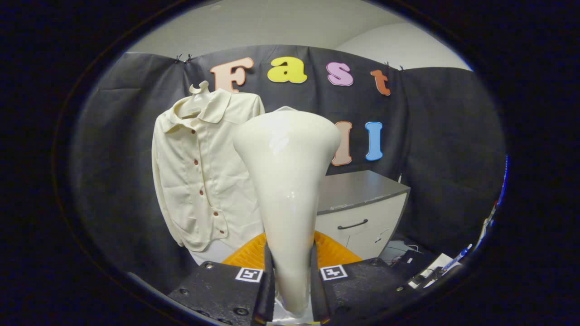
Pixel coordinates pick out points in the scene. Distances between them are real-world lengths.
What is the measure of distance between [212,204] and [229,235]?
5.11 inches

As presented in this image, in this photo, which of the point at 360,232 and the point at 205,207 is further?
the point at 360,232

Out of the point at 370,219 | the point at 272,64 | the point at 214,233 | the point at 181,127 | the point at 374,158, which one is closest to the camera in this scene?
the point at 181,127

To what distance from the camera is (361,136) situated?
846 millimetres

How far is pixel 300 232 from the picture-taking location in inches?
3.88

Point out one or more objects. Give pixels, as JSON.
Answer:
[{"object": "steamer", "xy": [286, 181]}]

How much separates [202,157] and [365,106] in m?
0.957

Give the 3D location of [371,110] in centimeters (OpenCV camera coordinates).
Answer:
(51.6, -43.1, 81.1)

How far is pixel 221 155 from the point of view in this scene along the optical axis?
0.368 m

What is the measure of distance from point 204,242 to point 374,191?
648 millimetres

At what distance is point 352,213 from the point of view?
0.409m

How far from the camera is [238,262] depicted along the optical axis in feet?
0.241

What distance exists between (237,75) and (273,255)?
3.046 feet

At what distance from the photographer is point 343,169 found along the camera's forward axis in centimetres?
89.3

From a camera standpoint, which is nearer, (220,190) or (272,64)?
(220,190)

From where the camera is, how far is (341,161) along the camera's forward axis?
0.878 metres

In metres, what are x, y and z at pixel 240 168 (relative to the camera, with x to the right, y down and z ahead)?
(-0.145, 0.007, 0.380)

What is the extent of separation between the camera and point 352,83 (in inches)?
29.60
